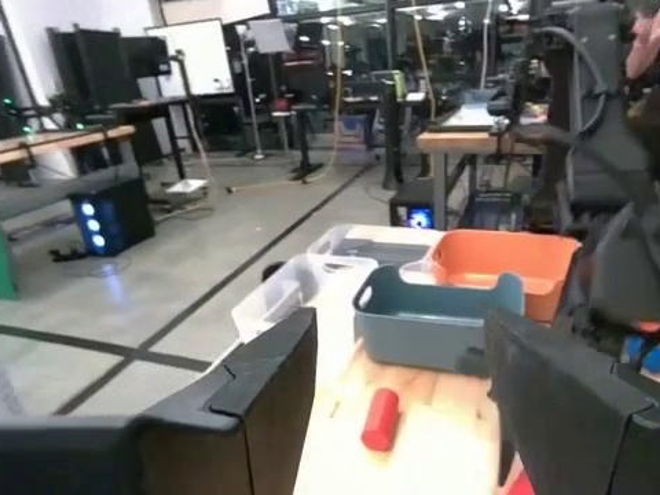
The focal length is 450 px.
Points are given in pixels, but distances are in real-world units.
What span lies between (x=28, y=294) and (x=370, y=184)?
2938 millimetres

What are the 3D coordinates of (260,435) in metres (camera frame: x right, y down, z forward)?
(-0.010, 0.027, 0.065)

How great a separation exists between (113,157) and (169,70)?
1014 millimetres

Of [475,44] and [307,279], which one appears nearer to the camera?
[307,279]

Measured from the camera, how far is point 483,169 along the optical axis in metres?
2.817

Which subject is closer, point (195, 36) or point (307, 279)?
point (307, 279)

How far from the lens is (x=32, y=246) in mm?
3867

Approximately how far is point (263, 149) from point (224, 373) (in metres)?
5.870

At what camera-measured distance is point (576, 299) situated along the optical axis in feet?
1.102

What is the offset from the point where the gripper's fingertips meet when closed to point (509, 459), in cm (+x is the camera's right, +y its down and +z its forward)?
(13.6, 16.2, 25.9)

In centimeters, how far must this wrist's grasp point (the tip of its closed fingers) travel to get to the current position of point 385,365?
47.5

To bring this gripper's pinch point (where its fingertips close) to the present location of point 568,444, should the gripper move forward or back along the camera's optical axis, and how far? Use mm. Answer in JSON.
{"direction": "back", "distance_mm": 40}

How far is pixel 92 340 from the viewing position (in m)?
2.394

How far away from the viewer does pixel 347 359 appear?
0.576 meters

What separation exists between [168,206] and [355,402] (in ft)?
13.811

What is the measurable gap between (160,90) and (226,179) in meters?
1.186

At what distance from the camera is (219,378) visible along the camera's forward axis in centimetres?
7.0

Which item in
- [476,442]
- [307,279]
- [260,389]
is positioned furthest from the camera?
[307,279]

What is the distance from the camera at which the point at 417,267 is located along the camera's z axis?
649mm

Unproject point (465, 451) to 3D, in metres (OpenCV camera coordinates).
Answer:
(0.133, 0.200, 0.424)

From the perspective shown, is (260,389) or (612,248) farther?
(612,248)

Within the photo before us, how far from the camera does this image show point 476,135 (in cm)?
196.4

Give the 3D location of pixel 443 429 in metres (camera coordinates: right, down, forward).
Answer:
(0.118, 0.190, 0.453)

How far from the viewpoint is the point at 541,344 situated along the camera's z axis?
0.263 feet

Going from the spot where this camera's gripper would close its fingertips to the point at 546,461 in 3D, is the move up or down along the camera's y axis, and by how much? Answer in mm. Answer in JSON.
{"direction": "down", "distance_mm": 17}

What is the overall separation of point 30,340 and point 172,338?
2.704 ft

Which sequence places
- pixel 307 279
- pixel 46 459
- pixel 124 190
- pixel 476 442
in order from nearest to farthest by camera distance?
pixel 46 459
pixel 476 442
pixel 307 279
pixel 124 190
